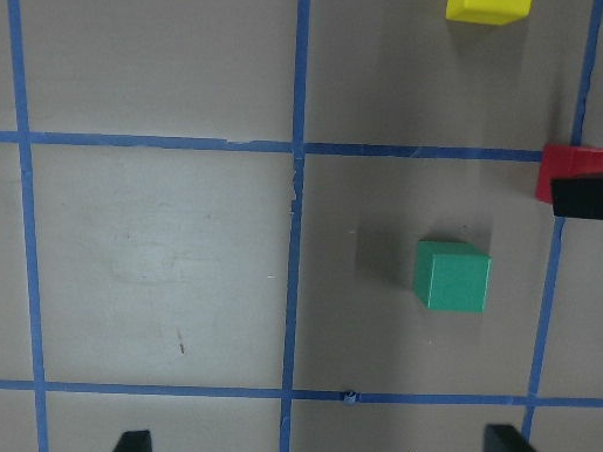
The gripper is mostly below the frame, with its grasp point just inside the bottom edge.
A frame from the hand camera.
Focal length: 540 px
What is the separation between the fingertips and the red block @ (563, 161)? Approximately 38.2cm.
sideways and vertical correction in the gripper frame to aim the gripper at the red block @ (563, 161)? 22.3cm to the right, 9.3cm up.
